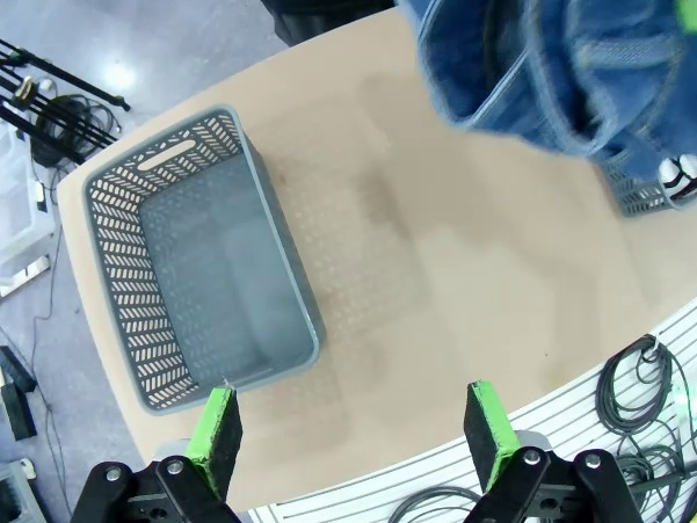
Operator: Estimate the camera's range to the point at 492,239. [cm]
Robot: Depth: 52.0 cm.
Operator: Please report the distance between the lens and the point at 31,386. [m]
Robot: I'd say 1.450 m.
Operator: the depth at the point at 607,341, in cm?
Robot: Looks like 49.6 cm.
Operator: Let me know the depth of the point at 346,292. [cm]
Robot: Close to 53.2 cm.
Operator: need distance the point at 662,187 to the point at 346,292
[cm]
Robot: Roughly 41.5 cm in a straight line.
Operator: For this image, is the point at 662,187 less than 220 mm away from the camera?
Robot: No
